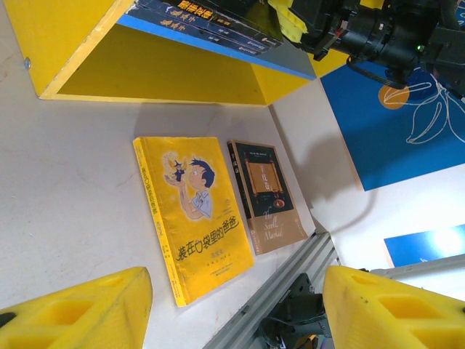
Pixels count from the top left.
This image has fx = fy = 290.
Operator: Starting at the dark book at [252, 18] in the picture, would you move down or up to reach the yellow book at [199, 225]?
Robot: Down.
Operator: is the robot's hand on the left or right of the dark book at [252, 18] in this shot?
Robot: Left.
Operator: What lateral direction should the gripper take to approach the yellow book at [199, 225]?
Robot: Left.
